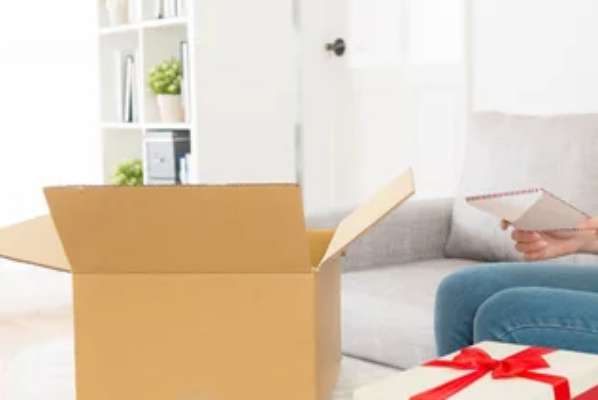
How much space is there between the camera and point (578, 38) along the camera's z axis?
288cm

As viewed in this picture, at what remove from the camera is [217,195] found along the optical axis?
1.15m

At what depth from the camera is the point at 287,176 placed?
3.98 metres

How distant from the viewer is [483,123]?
2.76 m

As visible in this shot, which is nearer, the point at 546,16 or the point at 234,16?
the point at 546,16

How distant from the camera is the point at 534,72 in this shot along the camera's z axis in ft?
9.97

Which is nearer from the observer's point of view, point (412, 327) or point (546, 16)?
point (412, 327)

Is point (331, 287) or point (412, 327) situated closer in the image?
point (331, 287)

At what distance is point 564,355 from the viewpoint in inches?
47.1

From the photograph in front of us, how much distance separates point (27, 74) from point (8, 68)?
0.25 feet

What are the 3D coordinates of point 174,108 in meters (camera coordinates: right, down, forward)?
(-0.45, -0.33, 3.98)

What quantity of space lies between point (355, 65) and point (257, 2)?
16.1 inches

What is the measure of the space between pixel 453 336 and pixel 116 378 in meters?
0.61

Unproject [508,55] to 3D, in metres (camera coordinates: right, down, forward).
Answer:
(0.60, -0.42, 3.13)

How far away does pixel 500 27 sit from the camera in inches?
124

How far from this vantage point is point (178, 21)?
3880mm

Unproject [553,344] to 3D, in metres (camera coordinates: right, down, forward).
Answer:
(0.34, 0.19, 1.44)

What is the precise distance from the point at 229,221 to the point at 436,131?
2.39 m

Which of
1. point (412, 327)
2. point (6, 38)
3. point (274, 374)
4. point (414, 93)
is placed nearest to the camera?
point (274, 374)

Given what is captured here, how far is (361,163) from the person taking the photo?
390 centimetres

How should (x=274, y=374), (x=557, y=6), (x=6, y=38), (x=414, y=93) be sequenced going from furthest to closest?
(x=6, y=38) > (x=414, y=93) > (x=557, y=6) > (x=274, y=374)

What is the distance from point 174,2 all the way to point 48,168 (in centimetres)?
97

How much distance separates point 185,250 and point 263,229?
94mm
